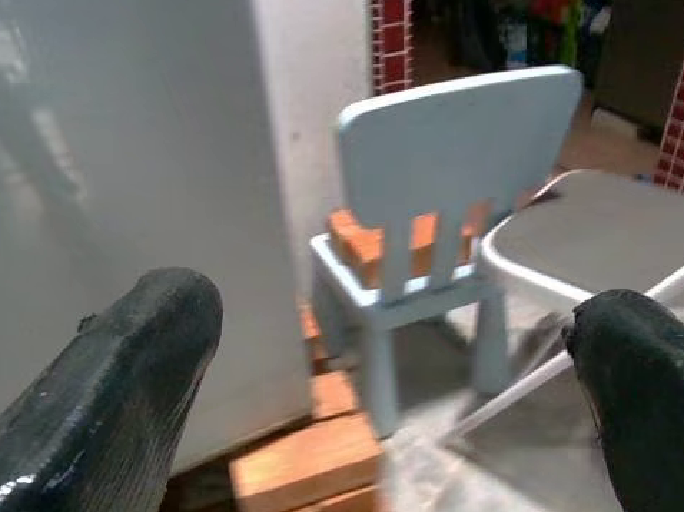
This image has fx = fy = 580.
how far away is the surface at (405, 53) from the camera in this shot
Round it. Approx. 103 centimetres.
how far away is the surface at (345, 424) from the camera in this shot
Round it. Approx. 84 centimetres.
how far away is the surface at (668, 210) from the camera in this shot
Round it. Approx. 88 centimetres.
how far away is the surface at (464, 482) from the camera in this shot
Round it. Approx. 95 centimetres.
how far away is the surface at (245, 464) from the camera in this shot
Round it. Approx. 79 centimetres.
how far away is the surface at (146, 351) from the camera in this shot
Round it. Approx. 7 centimetres.
